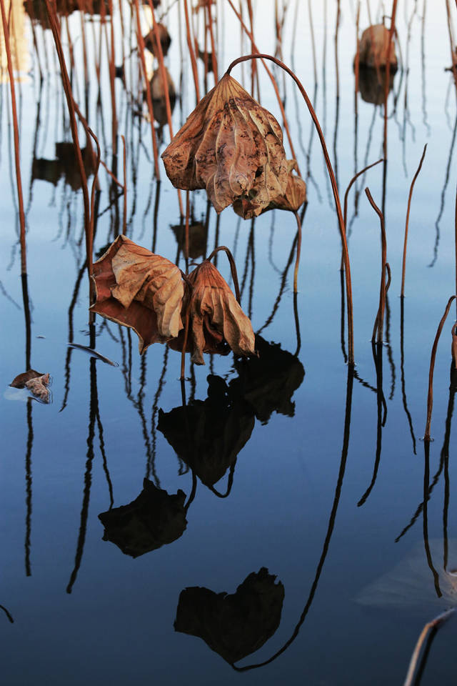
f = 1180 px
At its longest, the small floating leaf fragment at (93,353) measures roughly 0.08 meters.
